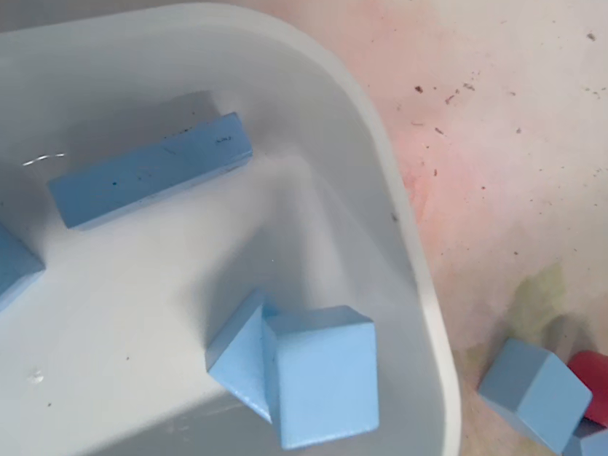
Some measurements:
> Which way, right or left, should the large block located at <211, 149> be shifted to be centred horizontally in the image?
right
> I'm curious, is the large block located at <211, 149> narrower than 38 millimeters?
yes
